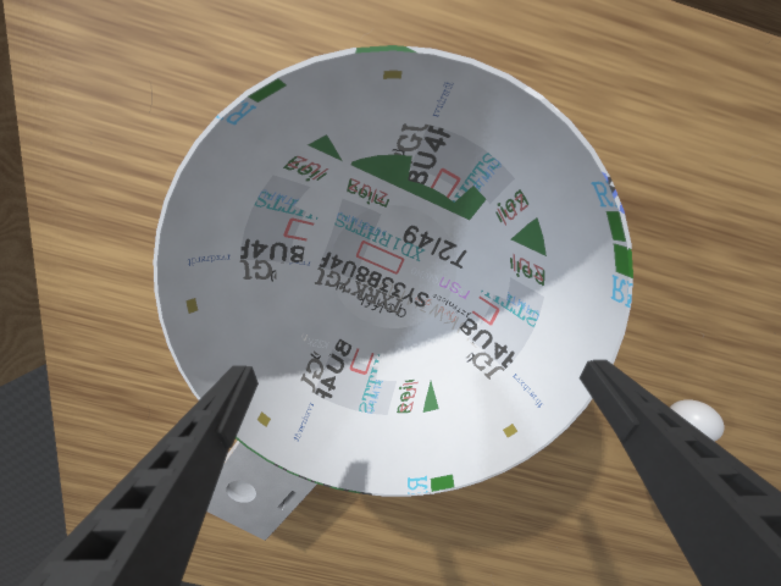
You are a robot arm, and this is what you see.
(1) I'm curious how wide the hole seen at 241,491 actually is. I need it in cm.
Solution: 2.2 centimeters
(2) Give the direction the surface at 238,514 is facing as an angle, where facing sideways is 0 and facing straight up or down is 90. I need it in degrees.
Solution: 90 deg
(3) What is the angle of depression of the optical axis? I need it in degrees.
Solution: 71 deg
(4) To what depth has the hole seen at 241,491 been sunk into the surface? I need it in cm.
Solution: 0.4 centimeters
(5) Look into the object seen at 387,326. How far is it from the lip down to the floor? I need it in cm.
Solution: 8.1 centimeters
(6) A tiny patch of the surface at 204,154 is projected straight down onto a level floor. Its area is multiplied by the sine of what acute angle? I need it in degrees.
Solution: 3 deg
